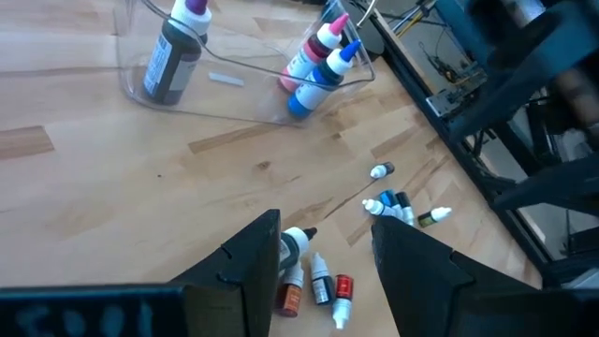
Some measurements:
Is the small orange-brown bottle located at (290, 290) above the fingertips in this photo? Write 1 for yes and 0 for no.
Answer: 0
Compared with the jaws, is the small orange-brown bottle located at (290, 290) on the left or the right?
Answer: Left
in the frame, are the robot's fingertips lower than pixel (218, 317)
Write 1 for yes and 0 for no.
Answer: 0
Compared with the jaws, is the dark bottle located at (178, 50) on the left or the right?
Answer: Left
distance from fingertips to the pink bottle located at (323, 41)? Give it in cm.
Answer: 31.7 cm
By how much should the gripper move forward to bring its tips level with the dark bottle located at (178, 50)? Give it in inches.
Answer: 7.1 in
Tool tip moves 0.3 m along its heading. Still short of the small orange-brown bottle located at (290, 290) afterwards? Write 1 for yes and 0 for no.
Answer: 0
